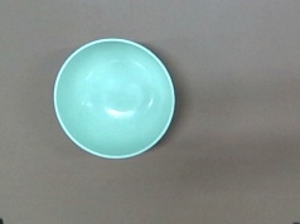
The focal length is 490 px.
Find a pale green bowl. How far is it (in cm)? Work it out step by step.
Position in the image: (115, 99)
Opposite edges: (55, 98), (176, 98)
Size in the image = 176 - 55 = 121 px
Actual size ~ 13.9 cm
Depth = focal length * actual size / size in the image = 490 * 13.9 / 121 = 56.3 cm
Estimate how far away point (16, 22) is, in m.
0.595
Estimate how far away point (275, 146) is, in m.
0.591
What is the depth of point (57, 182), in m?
0.613
